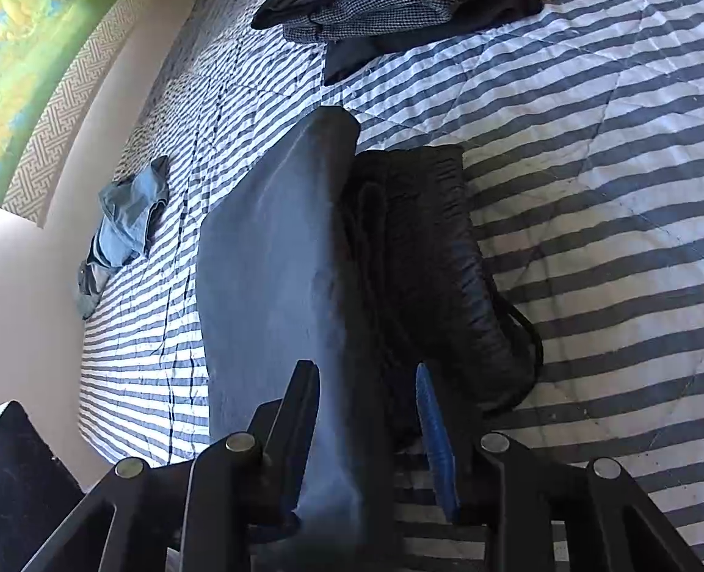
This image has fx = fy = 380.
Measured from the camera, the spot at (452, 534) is 0.174m away.
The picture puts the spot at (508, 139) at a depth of 0.211m.
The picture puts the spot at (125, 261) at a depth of 0.646m.
